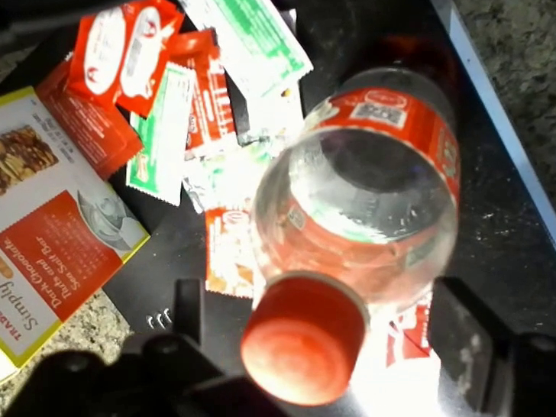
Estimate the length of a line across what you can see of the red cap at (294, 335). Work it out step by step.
Actual size ~ 2.8 cm
Endpoints: (249, 320), (356, 356)
Apparent size = sqrt((356 - 249)**2 + (356 - 320)**2) = 113 px
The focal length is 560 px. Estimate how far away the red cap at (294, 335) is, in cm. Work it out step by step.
Depth = focal length * actual size / apparent size = 560 * 2.8 / 113 = 13.9 cm
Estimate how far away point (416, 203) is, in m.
0.17
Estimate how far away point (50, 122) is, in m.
0.39
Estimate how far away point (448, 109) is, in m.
0.25
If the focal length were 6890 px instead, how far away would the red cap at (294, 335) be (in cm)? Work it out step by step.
Depth = focal length * actual size / apparent size = 6890 * 2.8 / 113 = 170.7 cm
